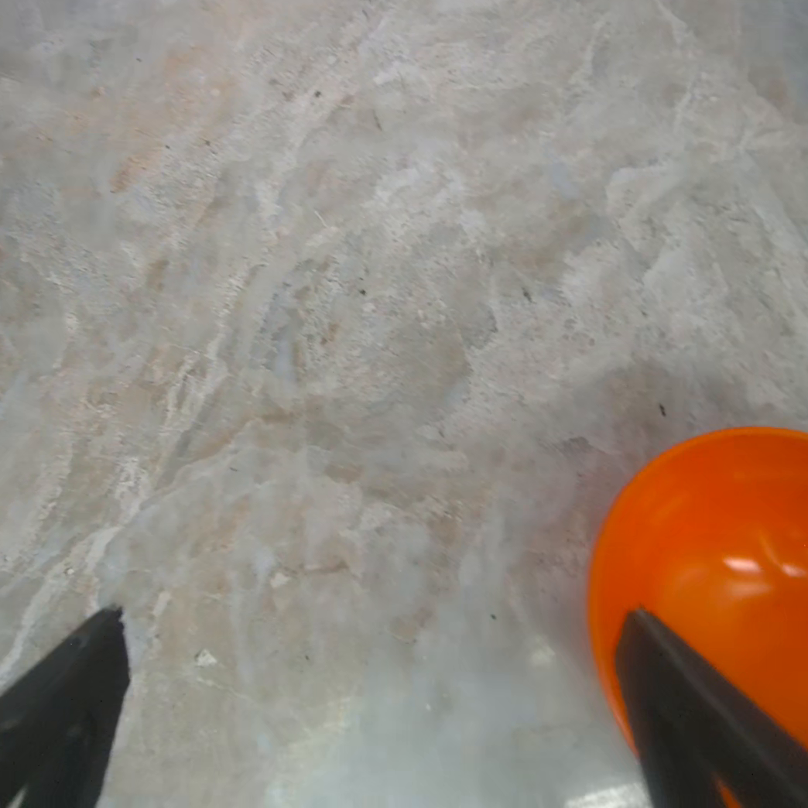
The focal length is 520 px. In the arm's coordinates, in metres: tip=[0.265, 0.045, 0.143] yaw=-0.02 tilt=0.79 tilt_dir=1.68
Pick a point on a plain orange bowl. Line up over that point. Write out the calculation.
Plain orange bowl: at (775, 545)
Spot straight below the gripper: (409, 575)
Gap right in the picture ≈ 0.131 m
Gap up in the picture ≈ 0.012 m
Picture right, in the arm's axes = (cos(yaw), sin(yaw)) = (cos(-0.02), sin(-0.02)) = (1.000, -0.020)
Picture up, in the arm's axes = (-sin(yaw), cos(yaw)) = (0.020, 1.000)
Move = gap right × picture right + gap up × picture up = 0.131 × (1.000, -0.020) + 0.012 × (0.020, 1.000) = (0.131, 0.009) m
New position = tip + move = (0.265, 0.045) + (0.131, 0.009) = (0.396, 0.054) m
Distance to move = √(0.131² + 0.009²) = 0.131 m
Lined up before moving (within 0.02 m)? 0.131 ≥ 0.02, so no
